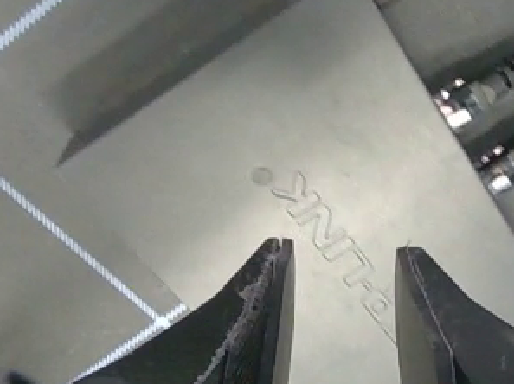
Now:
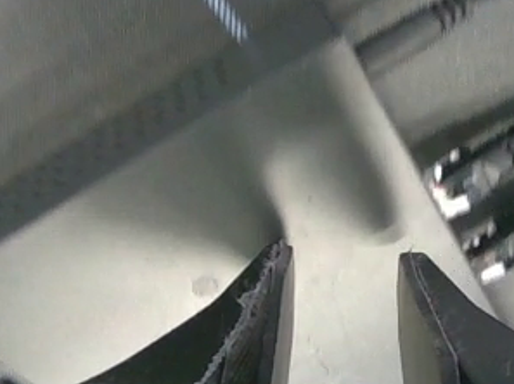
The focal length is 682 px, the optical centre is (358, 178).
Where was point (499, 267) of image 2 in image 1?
[506, 179]
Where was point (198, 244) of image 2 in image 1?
[254, 138]
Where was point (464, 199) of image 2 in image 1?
[467, 113]
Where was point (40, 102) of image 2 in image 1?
[144, 42]
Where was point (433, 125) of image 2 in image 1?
[442, 62]
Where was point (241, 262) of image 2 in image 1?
[288, 154]
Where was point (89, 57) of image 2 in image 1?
[177, 6]
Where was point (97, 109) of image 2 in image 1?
[184, 47]
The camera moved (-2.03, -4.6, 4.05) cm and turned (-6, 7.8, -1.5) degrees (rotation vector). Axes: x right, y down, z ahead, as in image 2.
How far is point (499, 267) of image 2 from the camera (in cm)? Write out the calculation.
Match in image 1: (506, 179)
Lens distortion: small
Corrected for the turn = (506, 179) rotated by (6, -7.8, 1.5) degrees = (412, 111)
Disparity in y = 111 - 267 = -156 px
Pixels from centre = 111 - 178 = -67 px
Depth = (focal length · move down - pixels from centre · move ahead) / disparity = (682 · (-4.6) - (-67) · 4.05) / (-156) = (-3137.2 - (-271.35)) / (-156) = -2865.85 / (-156) = 18.4 cm
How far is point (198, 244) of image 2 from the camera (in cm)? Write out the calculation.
Match in image 1: (254, 138)
Lens distortion: small
Corrected for the turn = (254, 138) rotated by (6, -7.8, 1.5) degrees = (156, 59)
Disparity in y = 59 - 244 = -185 px
Pixels from centre = 59 - 178 = -119 px
Depth = (focal length · move down - pixels from centre · move ahead) / disparity = (682 · (-4.6) - (-119) · 4.05) / (-185) = (-3137.2 - (-481.95)) / (-185) = -2655.25 / (-185) = 14.4 cm
